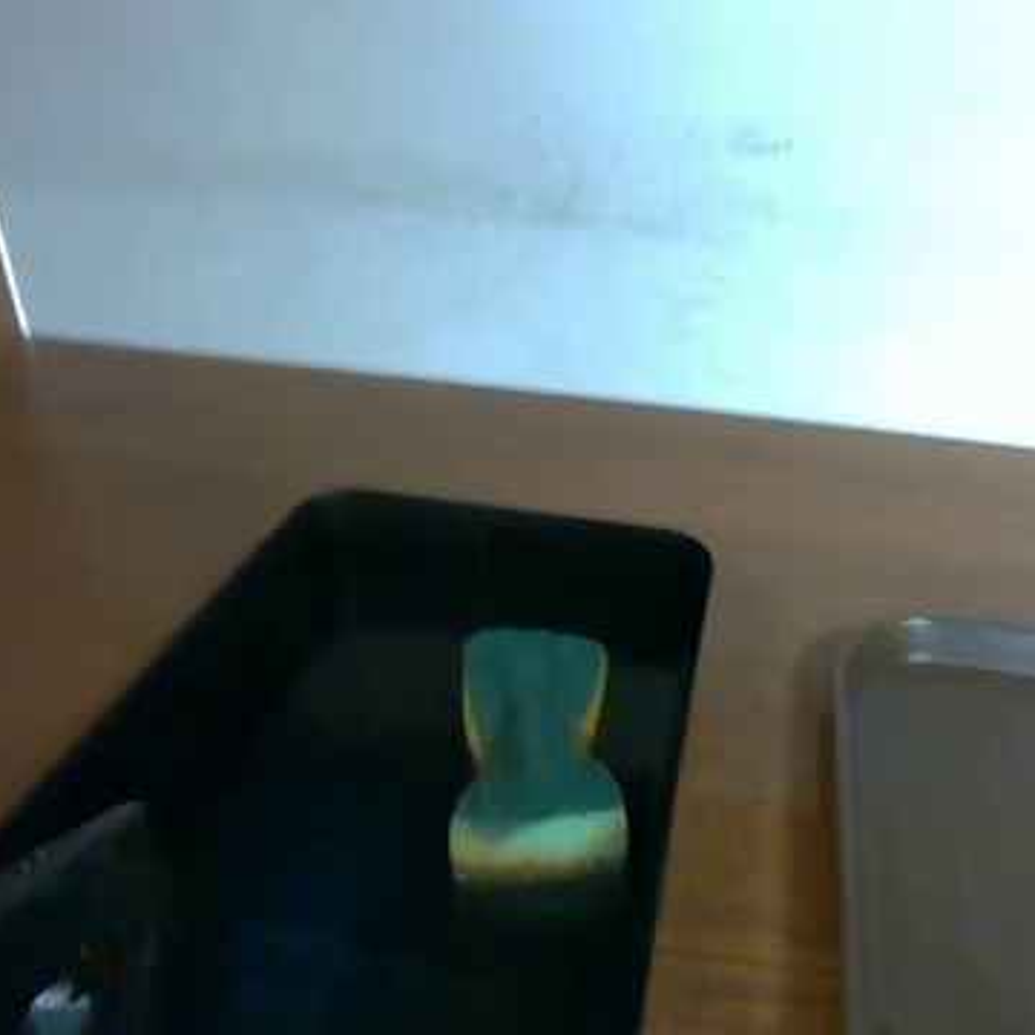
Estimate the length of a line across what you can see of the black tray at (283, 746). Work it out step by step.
True span ≈ 19.3 cm
Edges: (87, 739), (668, 814)
Apparent span = √((668 - 87)² + (814 - 739)²) = 586 px
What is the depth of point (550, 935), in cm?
28.9
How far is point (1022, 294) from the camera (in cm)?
56.2
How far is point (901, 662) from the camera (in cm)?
41.0
